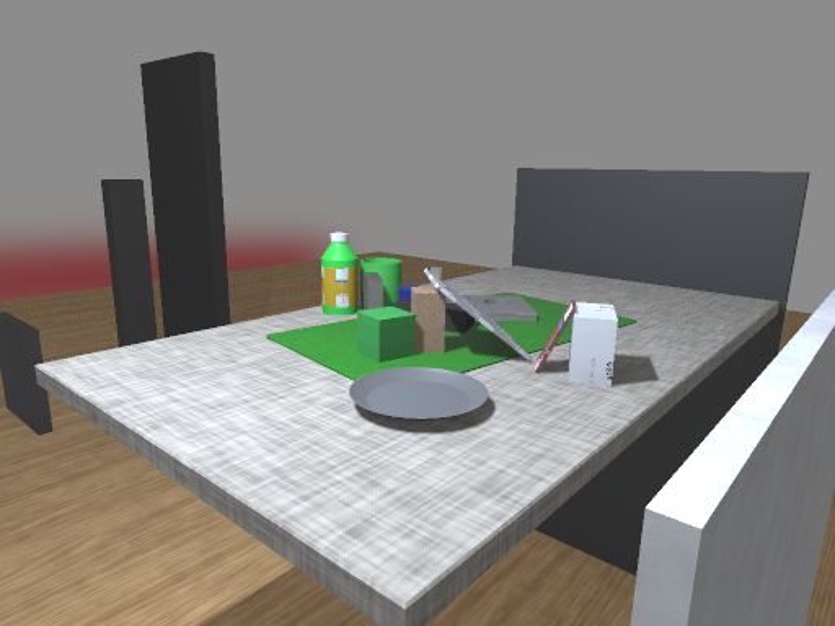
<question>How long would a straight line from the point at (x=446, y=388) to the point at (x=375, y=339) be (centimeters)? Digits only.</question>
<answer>13.7</answer>
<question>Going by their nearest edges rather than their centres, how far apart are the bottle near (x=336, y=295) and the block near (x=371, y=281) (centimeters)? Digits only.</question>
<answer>1.3</answer>
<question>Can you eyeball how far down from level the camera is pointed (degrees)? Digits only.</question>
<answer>14</answer>
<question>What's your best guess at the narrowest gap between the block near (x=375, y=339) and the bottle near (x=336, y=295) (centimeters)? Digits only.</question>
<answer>19.6</answer>
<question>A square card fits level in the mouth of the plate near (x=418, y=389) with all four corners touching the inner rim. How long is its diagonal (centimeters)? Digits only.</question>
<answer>14.5</answer>
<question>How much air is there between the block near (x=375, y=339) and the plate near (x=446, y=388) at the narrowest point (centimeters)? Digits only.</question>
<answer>6.3</answer>
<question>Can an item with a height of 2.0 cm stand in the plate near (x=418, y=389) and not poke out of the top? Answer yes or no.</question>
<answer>No</answer>
